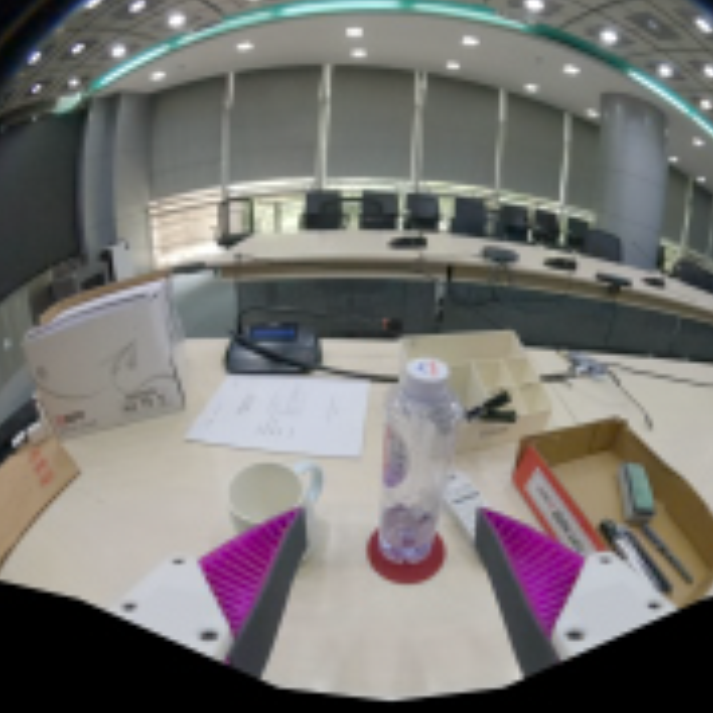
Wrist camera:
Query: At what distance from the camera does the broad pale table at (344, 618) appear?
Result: 11.3 in.
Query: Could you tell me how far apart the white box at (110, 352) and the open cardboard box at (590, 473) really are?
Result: 32.1 in.
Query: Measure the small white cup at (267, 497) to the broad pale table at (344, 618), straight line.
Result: 6.2 in.
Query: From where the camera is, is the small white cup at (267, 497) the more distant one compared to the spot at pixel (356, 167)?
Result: No.
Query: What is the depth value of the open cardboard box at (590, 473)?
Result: 17.4 in.
